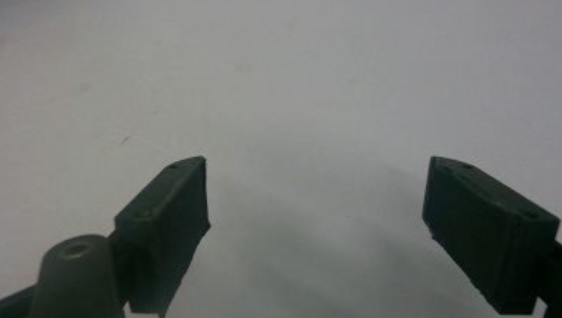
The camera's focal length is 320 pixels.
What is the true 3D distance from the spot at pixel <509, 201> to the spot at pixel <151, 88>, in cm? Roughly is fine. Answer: approx. 17 cm
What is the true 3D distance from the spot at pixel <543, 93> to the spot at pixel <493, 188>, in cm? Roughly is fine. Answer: approx. 11 cm
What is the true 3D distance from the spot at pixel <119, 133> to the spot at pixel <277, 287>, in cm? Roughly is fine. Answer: approx. 11 cm
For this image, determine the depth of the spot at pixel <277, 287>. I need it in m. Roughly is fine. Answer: approx. 0.11 m
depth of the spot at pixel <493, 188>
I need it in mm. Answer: approx. 75 mm
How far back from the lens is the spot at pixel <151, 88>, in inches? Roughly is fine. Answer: approx. 7 in
